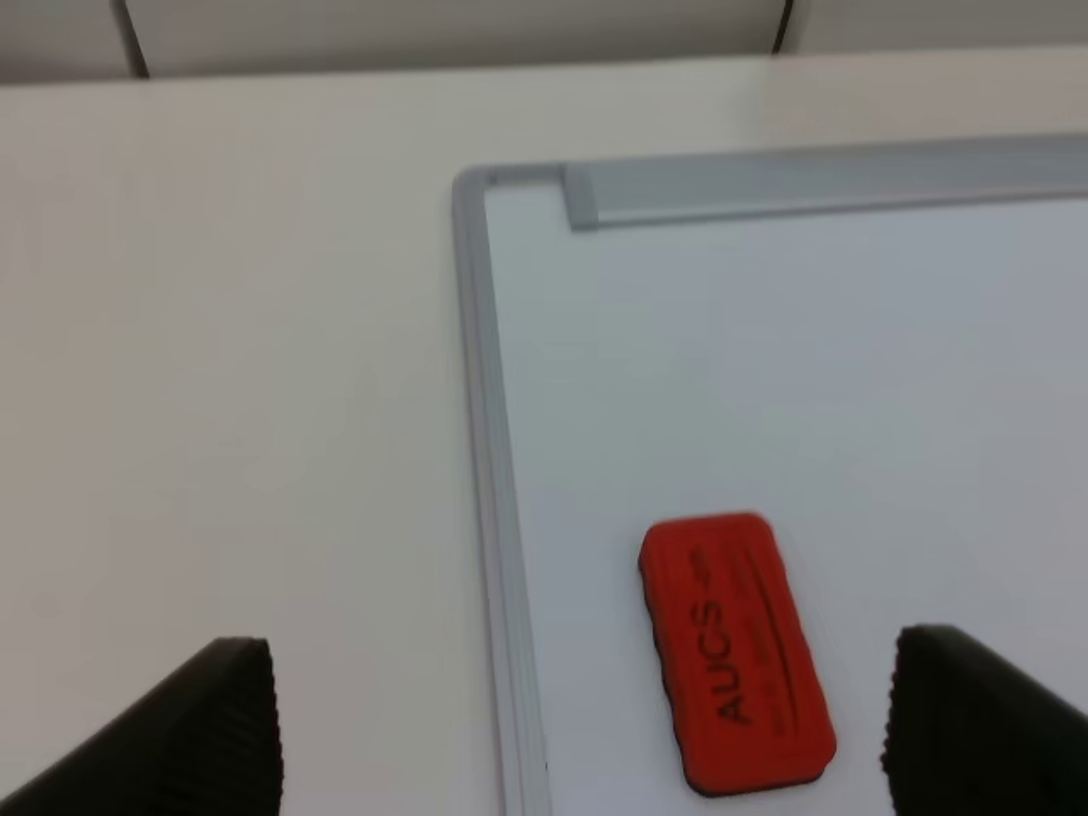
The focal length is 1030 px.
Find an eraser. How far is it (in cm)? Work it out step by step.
Location: (735, 653)
Endpoints: (661, 668), (802, 637)
Span in pixels = sqrt((802 - 661)^2 + (668 - 637)^2) = 144 px
True span: about 5.8 cm
Distance from the camera = focal length * true span / span in pixels = 1030 * 5.8 / 144 = 41.5 cm
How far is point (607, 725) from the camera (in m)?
0.415
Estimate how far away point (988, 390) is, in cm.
51.2
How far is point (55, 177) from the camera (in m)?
0.560
